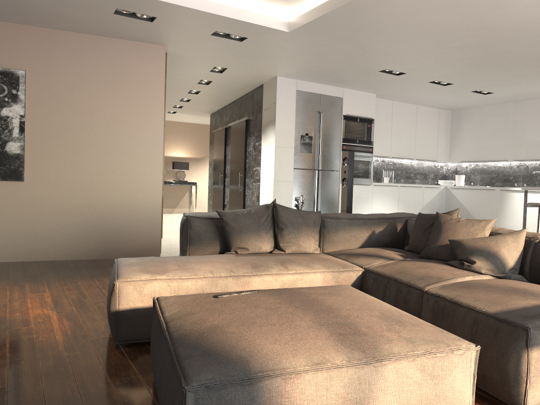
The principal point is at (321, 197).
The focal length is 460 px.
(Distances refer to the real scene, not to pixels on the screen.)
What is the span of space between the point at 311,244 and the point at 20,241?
3.45 metres

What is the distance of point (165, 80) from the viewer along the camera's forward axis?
574 centimetres

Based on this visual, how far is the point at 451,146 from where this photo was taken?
9273mm

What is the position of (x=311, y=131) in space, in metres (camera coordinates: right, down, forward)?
(-0.14, -1.03, 7.17)

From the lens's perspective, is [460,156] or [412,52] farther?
[460,156]

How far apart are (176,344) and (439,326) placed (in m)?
1.36

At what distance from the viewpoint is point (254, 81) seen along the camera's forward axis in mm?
7222

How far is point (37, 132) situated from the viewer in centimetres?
496

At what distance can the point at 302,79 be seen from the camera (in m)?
6.95

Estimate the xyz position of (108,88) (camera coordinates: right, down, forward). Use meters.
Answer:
(-2.39, -1.23, 5.23)

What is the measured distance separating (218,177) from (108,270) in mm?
5438

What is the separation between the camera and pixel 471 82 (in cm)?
675

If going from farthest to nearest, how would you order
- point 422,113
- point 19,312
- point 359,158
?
point 422,113, point 359,158, point 19,312

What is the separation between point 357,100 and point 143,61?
11.5ft

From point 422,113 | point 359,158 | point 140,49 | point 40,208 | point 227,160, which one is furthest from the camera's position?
point 227,160

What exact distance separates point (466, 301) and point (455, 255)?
0.80 meters

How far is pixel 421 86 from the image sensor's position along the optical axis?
7.12m

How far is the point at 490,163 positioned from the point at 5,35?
777cm

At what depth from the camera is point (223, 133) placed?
9.61 meters

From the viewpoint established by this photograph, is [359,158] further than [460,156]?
No

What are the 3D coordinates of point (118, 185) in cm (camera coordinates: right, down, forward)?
(-232, -14, 532)

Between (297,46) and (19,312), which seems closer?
(19,312)

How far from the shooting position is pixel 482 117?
28.5 feet
